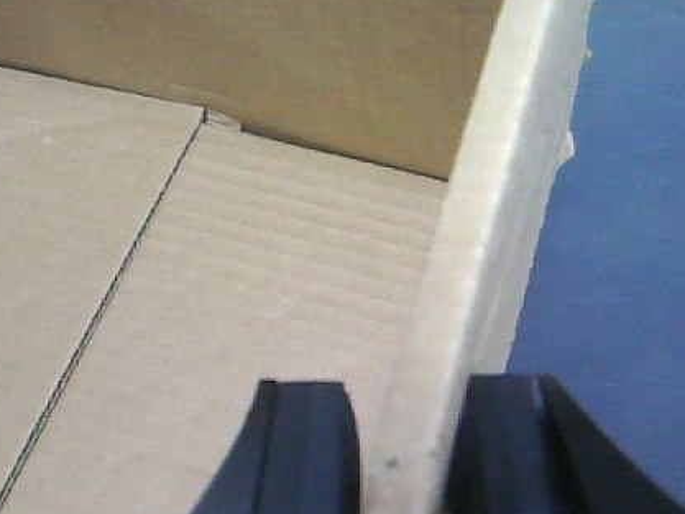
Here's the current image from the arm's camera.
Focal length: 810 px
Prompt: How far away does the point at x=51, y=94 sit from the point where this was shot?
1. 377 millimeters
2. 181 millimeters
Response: 1

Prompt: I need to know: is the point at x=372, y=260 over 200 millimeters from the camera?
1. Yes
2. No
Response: 1

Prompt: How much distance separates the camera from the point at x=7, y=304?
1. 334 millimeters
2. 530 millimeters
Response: 1

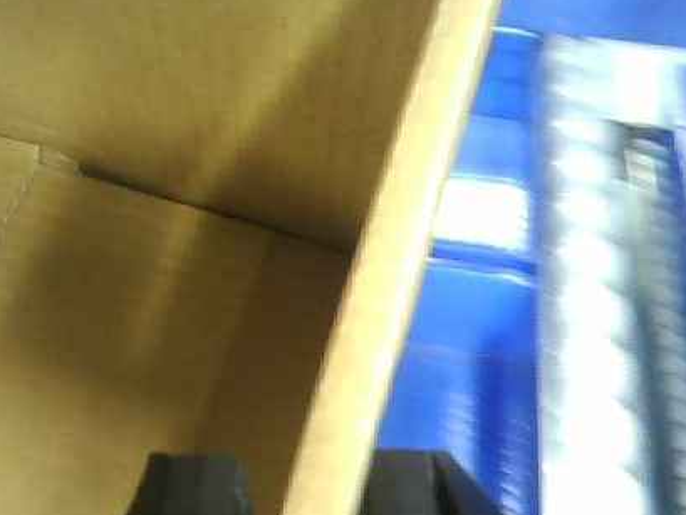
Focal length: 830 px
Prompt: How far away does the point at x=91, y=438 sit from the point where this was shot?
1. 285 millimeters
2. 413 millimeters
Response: 1

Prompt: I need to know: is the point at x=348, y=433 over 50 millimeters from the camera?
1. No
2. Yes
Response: 2

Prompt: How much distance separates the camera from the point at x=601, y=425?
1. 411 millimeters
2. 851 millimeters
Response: 1

